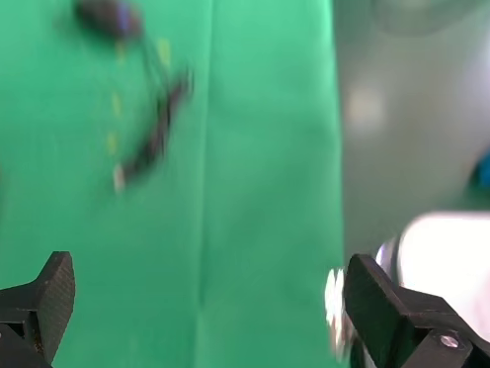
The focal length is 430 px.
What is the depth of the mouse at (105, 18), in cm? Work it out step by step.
Real span ≈ 7.8 cm
Edges: (79, 18), (141, 18)
Span in the image = 141 − 79 = 62 px
Depth = focal length × real span / span in the image = 430 × 7.8 / 62 = 54.1 cm
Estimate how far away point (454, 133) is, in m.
0.51
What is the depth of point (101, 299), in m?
0.41
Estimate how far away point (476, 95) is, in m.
0.53
